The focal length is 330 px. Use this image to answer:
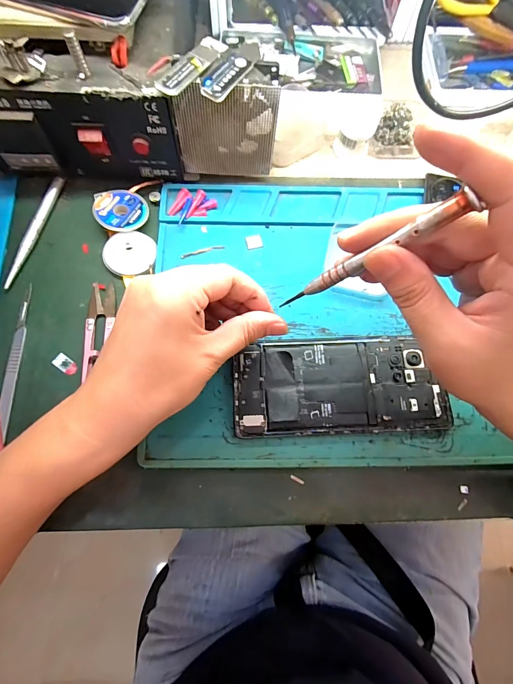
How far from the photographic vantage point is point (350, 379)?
0.252 meters

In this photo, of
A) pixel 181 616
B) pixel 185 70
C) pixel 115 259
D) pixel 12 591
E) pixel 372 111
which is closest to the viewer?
pixel 185 70

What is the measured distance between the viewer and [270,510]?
0.763 ft

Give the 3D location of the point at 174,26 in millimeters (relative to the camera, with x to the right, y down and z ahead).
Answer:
(-65, -248, 257)

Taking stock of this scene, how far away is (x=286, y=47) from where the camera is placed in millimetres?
364

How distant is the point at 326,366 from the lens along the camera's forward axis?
0.255 metres

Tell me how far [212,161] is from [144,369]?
0.718 feet

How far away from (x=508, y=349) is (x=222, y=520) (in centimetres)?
20.0

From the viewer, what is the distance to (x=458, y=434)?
0.249 metres

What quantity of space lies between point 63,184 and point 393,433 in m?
0.356

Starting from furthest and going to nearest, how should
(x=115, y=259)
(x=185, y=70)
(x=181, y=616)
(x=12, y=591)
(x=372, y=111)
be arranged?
(x=12, y=591), (x=181, y=616), (x=372, y=111), (x=115, y=259), (x=185, y=70)

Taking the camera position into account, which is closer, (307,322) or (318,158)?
(307,322)

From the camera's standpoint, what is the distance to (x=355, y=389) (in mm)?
250

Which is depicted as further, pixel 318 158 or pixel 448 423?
pixel 318 158

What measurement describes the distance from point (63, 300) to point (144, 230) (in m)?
0.091

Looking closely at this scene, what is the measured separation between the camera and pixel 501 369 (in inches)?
5.83

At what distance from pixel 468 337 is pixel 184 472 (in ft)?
0.659

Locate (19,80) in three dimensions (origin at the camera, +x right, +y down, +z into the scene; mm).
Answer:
(-161, -177, 222)

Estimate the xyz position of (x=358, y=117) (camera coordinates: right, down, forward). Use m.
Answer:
(0.099, -0.216, 0.316)

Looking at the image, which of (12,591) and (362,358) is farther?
(12,591)

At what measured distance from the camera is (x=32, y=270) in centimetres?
28.0

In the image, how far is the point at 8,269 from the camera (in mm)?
277

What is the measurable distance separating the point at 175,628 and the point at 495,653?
0.995m
